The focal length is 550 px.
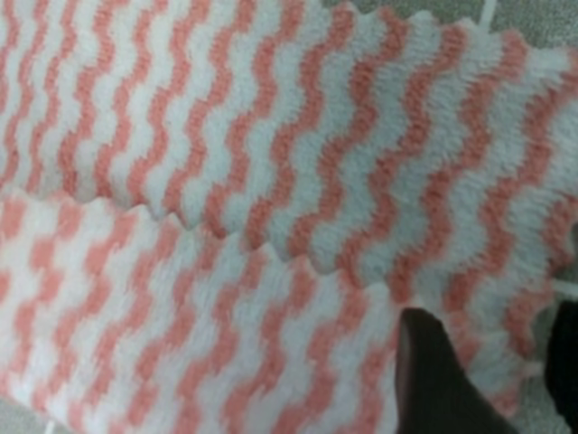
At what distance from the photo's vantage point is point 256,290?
149 mm

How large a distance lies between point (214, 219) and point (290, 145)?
30 mm

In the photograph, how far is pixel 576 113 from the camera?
4.81 inches

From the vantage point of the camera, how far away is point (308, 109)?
0.15 m

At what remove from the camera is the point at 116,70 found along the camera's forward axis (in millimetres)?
174

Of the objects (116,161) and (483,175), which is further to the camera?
(116,161)

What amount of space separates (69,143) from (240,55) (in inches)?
2.56

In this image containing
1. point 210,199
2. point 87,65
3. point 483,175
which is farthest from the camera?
point 87,65

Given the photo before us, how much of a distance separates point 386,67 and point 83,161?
99 mm

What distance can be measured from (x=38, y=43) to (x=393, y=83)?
4.90 inches

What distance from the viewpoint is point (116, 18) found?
17.6 centimetres

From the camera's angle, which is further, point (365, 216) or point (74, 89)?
point (74, 89)

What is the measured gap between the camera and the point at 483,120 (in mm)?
129

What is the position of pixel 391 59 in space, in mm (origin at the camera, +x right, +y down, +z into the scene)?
(28, -44, 139)

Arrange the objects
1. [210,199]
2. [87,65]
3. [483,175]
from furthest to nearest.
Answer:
[87,65] → [210,199] → [483,175]

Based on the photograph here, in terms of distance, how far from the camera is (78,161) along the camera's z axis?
0.18m

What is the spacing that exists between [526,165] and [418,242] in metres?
0.03

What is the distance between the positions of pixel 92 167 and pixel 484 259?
11.9cm

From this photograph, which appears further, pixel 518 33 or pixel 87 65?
pixel 87 65

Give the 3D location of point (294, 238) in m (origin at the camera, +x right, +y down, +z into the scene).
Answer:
(0.004, 0.001, 0.145)

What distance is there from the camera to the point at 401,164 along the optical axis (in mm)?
136

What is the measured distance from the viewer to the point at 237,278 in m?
0.15

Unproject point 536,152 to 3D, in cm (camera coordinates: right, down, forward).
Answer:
(5.8, -1.8, 12.5)
